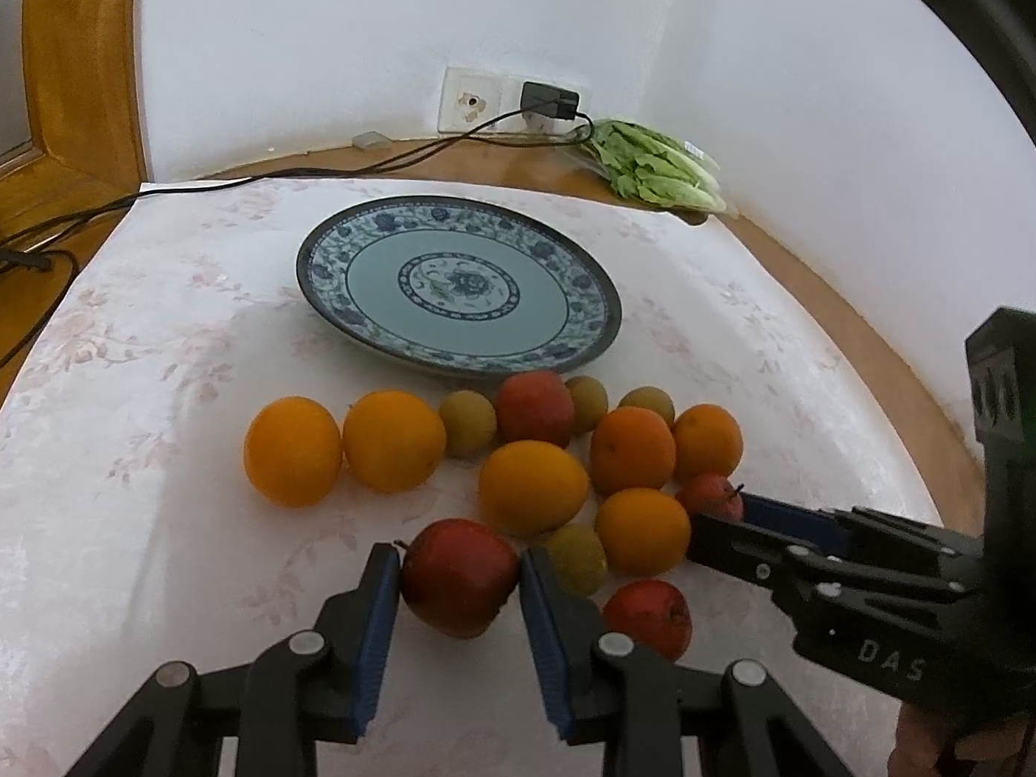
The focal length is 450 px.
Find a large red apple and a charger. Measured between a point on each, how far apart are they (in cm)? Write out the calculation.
Large red apple: pixel (458, 576), depth ≈ 10.9 cm
Charger: pixel (548, 100), depth ≈ 42.5 cm
Gap in the image plane ≈ 46.1 cm
Depth gap = 42.5 − 10.9 = 31.6 cm
Total distance = √(gap in the image plane² + depth gap²) = √(46.1² + 31.6²) = 55.9 cm
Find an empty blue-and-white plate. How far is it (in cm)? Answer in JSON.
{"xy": [460, 284], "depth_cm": 23.9}
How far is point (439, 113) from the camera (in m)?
0.429
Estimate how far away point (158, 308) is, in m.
0.198
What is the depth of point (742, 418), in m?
0.222
